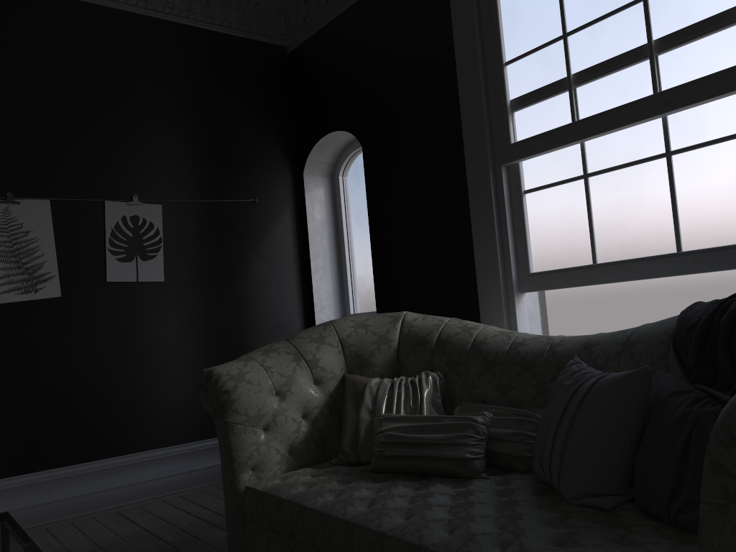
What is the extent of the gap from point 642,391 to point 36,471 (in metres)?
3.70

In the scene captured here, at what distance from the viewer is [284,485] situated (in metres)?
2.68

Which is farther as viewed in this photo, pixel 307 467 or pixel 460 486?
pixel 307 467

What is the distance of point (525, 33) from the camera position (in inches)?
135

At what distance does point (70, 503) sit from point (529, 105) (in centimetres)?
373

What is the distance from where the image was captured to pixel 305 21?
17.1 feet

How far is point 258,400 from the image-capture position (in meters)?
2.98

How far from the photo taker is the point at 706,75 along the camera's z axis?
2.68 m

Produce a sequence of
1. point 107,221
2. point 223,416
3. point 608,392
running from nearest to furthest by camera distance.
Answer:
point 608,392
point 223,416
point 107,221

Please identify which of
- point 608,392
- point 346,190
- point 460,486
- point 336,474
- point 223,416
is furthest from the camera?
point 346,190

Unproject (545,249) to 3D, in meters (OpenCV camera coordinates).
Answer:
(0.96, -0.21, 3.44)

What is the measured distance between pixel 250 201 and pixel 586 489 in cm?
379

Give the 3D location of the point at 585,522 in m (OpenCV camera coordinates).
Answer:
(0.64, 0.68, 1.86)

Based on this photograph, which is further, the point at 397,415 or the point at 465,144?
the point at 465,144

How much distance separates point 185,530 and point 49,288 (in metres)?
1.83

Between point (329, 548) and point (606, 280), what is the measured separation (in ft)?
6.04

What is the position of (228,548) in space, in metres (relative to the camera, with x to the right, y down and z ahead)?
(-0.64, 1.19, 2.92)

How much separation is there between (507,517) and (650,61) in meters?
2.13

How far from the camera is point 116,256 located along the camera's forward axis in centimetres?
446

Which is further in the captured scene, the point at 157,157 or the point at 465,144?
the point at 157,157

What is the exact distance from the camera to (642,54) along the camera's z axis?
2.91 meters

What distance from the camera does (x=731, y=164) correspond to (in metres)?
2.68

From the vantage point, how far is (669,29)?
2.81m
